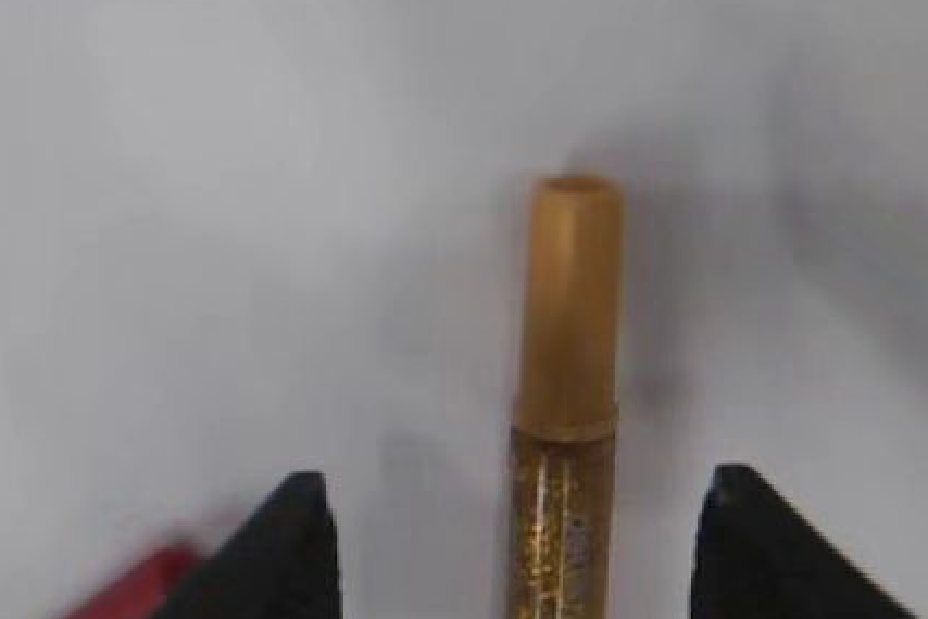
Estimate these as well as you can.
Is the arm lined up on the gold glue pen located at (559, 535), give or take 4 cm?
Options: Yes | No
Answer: Yes
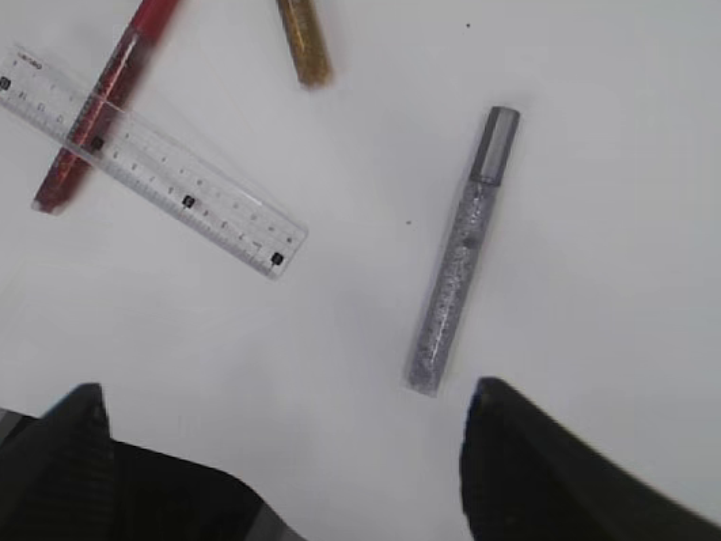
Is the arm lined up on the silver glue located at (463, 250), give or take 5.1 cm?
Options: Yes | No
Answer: No
